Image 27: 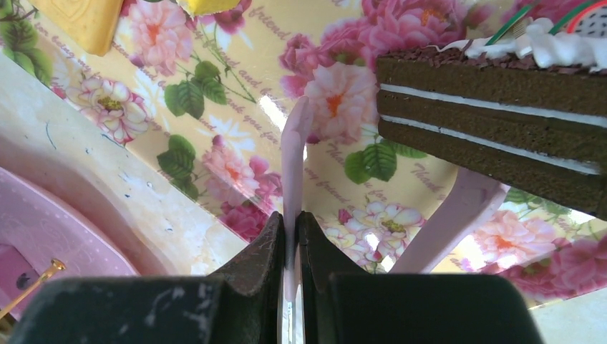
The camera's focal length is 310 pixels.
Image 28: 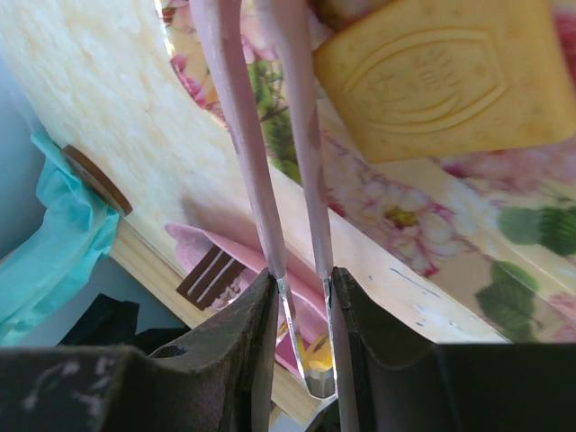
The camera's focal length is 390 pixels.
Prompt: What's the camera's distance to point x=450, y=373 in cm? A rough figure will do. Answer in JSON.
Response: {"result_cm": 3}

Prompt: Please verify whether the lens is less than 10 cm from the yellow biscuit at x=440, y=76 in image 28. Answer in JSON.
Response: {"result": true}

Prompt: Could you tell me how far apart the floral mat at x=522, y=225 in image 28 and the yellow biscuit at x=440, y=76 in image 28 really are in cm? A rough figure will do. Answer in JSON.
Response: {"result_cm": 5}

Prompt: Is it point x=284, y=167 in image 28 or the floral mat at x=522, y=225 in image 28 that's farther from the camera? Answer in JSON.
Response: {"result": "point x=284, y=167 in image 28"}

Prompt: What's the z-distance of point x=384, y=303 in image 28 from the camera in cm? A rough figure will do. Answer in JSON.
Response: {"result_cm": 21}

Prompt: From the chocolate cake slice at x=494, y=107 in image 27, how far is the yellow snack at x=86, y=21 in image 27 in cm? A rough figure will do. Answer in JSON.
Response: {"result_cm": 15}

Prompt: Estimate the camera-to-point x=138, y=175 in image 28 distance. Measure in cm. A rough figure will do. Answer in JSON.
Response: {"result_cm": 37}

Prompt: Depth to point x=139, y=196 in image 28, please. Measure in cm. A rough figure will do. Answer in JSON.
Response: {"result_cm": 44}

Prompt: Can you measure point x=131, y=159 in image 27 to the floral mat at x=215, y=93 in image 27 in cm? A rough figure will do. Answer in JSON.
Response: {"result_cm": 8}

